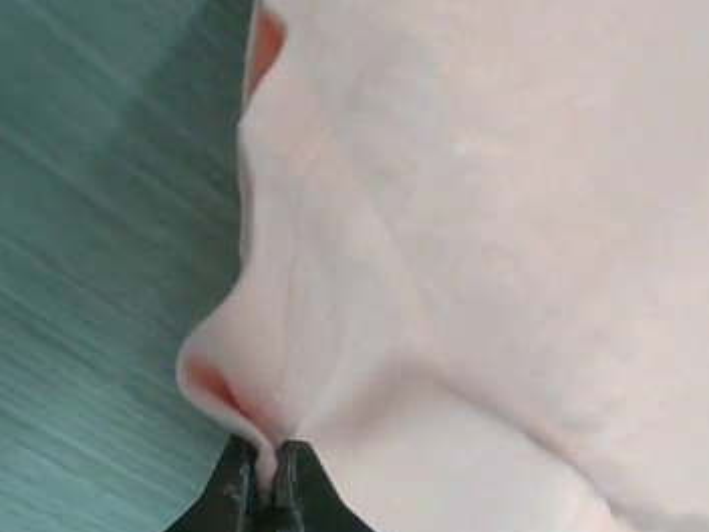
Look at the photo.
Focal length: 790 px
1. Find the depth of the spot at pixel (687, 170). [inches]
roughly 11.9 in
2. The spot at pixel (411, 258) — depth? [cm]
roughly 26.3 cm
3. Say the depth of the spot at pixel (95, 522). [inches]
roughly 9.2 in
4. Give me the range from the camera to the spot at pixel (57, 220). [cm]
roughly 21.5 cm
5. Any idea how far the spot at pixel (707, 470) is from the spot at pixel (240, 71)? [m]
roughly 0.254 m
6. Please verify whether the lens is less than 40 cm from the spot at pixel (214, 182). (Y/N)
Y
